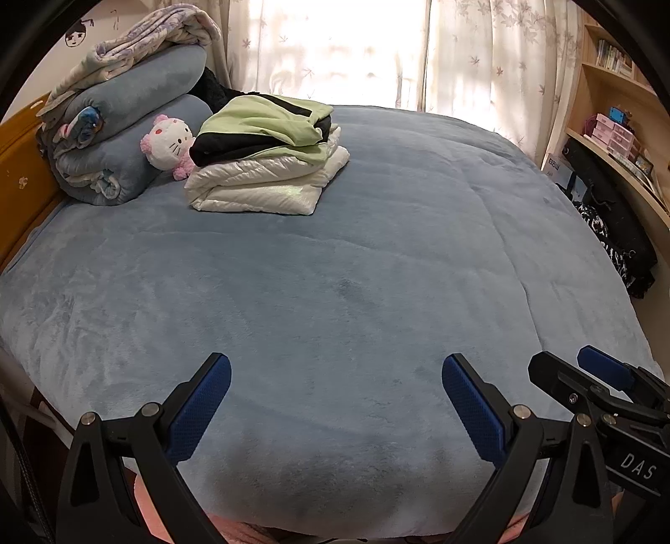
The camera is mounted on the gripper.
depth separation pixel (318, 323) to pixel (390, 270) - 59 millimetres
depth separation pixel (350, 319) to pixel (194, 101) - 403 millimetres
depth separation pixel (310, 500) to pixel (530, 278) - 192 millimetres
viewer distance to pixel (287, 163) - 419 millimetres
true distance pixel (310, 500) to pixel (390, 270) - 308 millimetres
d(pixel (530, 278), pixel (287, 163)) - 487 millimetres
